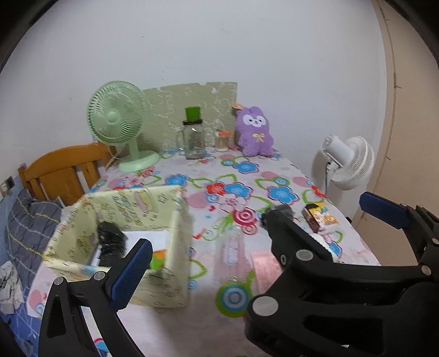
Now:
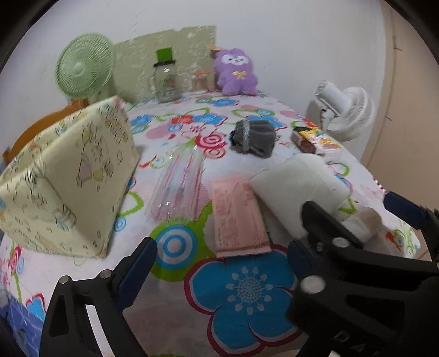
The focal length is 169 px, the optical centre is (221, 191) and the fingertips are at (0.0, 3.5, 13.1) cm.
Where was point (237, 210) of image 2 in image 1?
[270, 276]
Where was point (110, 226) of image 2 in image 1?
[188, 287]
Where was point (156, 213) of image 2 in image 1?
[219, 278]
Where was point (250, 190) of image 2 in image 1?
[277, 262]
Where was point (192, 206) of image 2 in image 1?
[242, 273]
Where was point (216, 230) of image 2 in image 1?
[259, 289]
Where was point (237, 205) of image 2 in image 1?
[270, 273]
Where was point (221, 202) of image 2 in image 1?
[261, 271]
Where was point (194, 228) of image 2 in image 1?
[245, 287]
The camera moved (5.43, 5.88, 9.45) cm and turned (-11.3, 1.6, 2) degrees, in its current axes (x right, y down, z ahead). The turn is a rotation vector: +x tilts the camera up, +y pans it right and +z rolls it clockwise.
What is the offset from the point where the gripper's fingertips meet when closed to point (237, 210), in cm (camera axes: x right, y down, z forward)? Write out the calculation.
Same point in image 1: (270, 276)
Lens distortion: too large to triangulate
Depth by eye ≈ 13.8 cm
Right of the camera = (x − centre x) × depth ÷ focal length = (237 − 221) × 13.8 ÷ 169 = 1.3 cm
Down from the camera = (y − centre y) × depth ÷ focal length = (210 − 191) × 13.8 ÷ 169 = 1.6 cm
From the fingertips = (right, down, depth) − fingertips = (1.3, 1.6, 13.8) − (0.0, 3.5, 13.1) = (1.3, -1.9, 0.7) cm
Would the fingertips close on that exact spot? maybe
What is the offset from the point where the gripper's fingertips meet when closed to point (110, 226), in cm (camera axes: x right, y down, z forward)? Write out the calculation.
Same point in image 1: (188, 287)
Lens distortion: too large to triangulate
Depth by eye ≈ 12.9 cm
Right of the camera ≈ -10.2 cm
Down from the camera ≈ 3.2 cm
From the fingertips = (right, down, depth) − fingertips = (-10.2, 3.2, 12.9) − (0.0, 3.5, 13.1) = (-10.2, -0.3, -0.2) cm
Would the fingertips close on that exact spot? no
